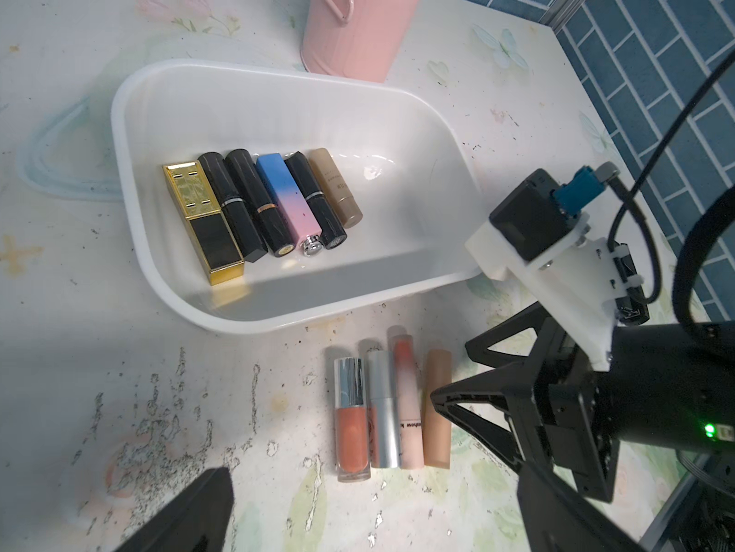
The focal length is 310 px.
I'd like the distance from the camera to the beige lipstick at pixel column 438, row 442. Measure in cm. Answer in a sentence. Seen from the camera, the beige lipstick at pixel column 438, row 442 lies at a depth of 22.6 cm.
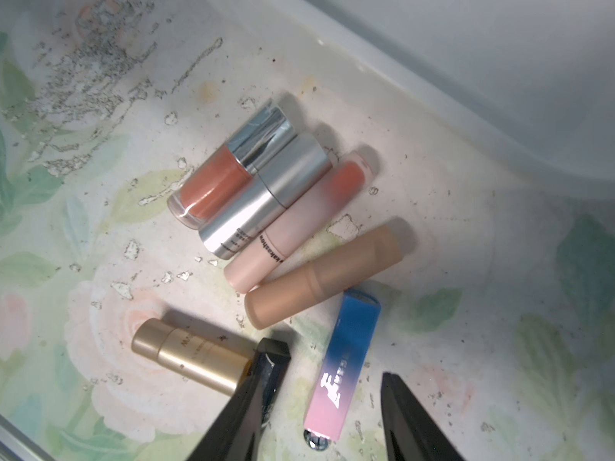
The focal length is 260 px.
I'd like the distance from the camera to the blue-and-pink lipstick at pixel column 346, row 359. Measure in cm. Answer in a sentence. Seen from the camera, the blue-and-pink lipstick at pixel column 346, row 359 lies at a depth of 12.7 cm.
